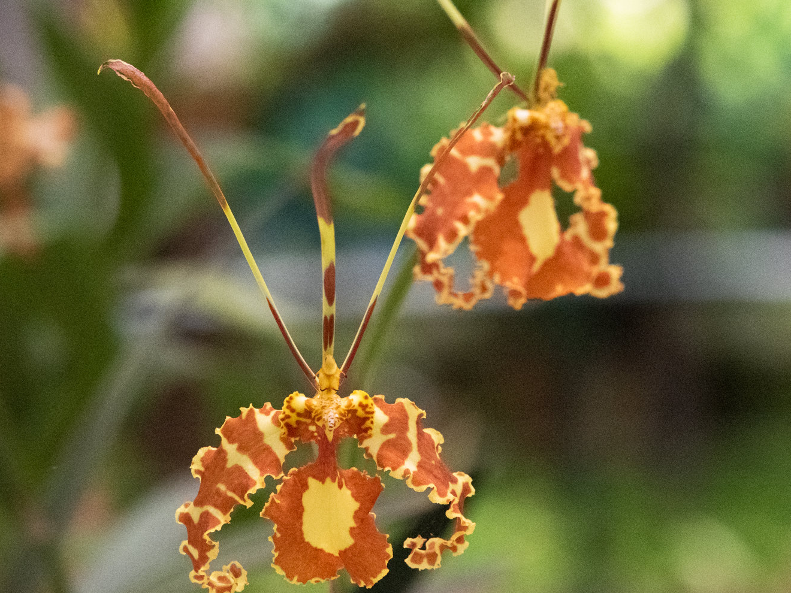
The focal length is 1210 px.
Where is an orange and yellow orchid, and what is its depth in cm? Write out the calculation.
Position in the image: (324, 421)
Endpoints: (329, 136), (329, 577)
Size in the image = 577 - 136 = 441 px
Real size: about 10.5 cm
Distance = focal length * real size / size in the image = 1210 * 10.5 / 441 = 28.8 cm
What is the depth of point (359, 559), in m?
0.283
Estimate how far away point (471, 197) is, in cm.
31.1
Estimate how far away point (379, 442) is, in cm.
29.2
